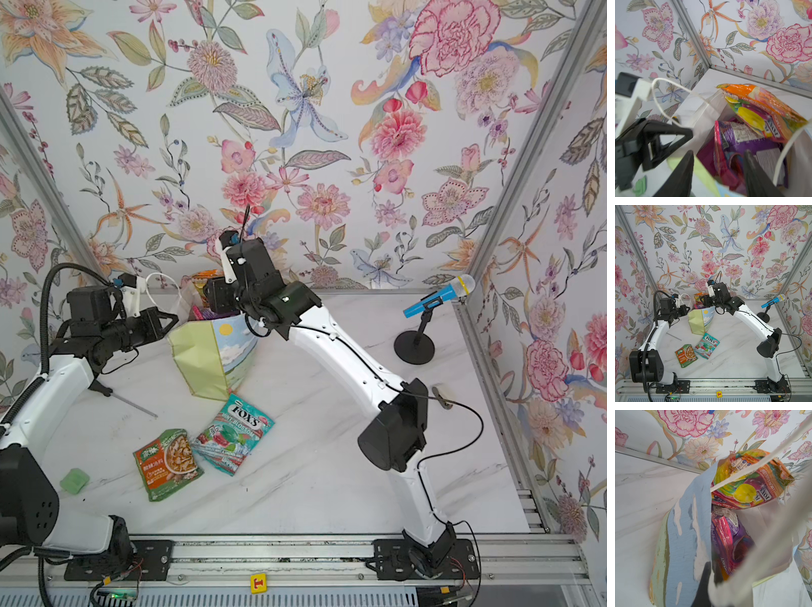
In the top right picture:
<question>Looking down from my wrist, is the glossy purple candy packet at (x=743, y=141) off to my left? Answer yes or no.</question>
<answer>No.</answer>
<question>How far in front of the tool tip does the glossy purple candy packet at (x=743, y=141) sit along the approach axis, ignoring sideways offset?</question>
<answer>About 3.2 in.</answer>
